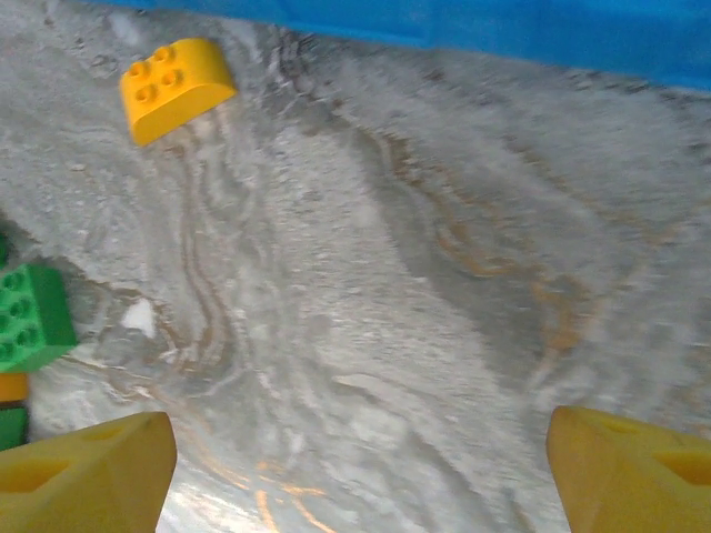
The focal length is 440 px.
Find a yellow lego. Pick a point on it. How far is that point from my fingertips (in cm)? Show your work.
Where the fingertips would meet: pixel (361, 431), depth ≈ 9.3 cm
Yellow lego: pixel (183, 80), depth ≈ 21.8 cm
Ahead = object depth - fingertip depth = 21.8 - 9.3 = 12.5 cm
Right of the fingertips ≈ -8.9 cm
Down from the fingertips ≈ -13.0 cm
Distance = √(ahead² + right² + down²) = √(12.5² + (-8.9)² + (-13.0)²) = 20.1 cm
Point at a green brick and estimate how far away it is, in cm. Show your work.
Position in the image: (38, 333)
Edge pixels: (38, 265), (38, 369)
Size in the image = 369 - 265 = 104 px
Actual size ≈ 5.5 cm
Distance from the camera = focal length × actual size / size in the image = 440 × 5.5 / 104 = 23.3 cm
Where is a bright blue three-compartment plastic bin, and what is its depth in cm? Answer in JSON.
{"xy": [656, 39], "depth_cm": 13.7}
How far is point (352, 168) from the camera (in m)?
0.206
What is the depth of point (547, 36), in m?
0.151
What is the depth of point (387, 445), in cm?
17.9
